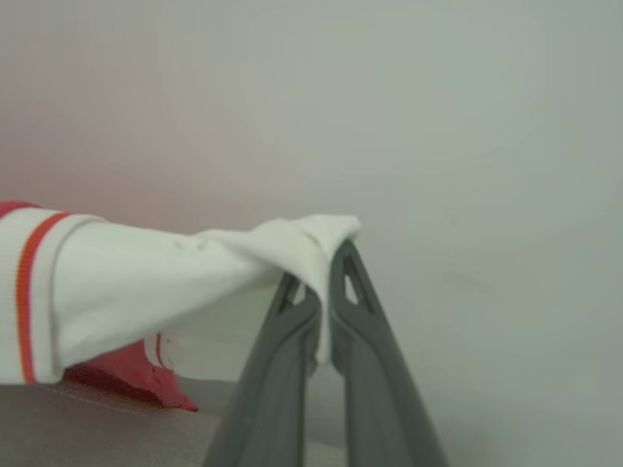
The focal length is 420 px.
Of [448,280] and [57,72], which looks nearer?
[57,72]

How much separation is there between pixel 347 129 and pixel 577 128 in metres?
0.152

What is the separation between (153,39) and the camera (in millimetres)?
260

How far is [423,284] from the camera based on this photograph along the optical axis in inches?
13.99

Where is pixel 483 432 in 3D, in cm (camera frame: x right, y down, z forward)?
(18.4, 21.4, 44.2)

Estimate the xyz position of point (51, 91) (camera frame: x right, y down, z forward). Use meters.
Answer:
(-0.178, -0.098, 0.284)

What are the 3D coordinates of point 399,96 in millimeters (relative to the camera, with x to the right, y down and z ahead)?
(57, -89, 267)

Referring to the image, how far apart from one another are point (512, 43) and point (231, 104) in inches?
7.09

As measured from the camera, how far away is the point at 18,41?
0.266m

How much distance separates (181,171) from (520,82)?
24.0 centimetres

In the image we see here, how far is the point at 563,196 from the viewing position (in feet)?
0.975

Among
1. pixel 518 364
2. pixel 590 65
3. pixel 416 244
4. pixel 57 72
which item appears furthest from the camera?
pixel 518 364

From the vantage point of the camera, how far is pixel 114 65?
10.65 inches

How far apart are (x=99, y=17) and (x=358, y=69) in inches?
6.44

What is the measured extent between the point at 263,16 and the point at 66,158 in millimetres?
184

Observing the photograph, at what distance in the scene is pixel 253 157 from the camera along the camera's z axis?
30.1cm

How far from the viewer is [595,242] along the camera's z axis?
1.038 ft

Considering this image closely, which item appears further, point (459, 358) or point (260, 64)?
point (459, 358)

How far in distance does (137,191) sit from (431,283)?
0.821 ft

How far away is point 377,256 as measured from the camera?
34.2cm

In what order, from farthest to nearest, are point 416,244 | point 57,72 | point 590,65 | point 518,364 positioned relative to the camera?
point 518,364
point 416,244
point 57,72
point 590,65

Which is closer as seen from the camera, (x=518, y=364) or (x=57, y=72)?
(x=57, y=72)

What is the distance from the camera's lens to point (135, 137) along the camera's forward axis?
29.9 cm
